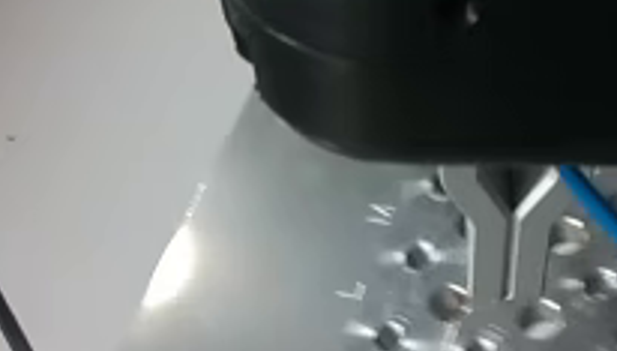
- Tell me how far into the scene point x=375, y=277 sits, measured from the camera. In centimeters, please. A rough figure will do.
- The depth is 20 cm.
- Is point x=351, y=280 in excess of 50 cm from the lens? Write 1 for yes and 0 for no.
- 0
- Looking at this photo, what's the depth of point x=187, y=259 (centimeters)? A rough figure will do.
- That's 22 cm.
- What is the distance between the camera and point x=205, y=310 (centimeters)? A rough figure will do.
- Around 21 cm.
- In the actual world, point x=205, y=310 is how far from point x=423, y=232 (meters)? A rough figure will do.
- I'd say 0.05 m.
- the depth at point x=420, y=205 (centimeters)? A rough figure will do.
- Roughly 21 cm from the viewpoint.
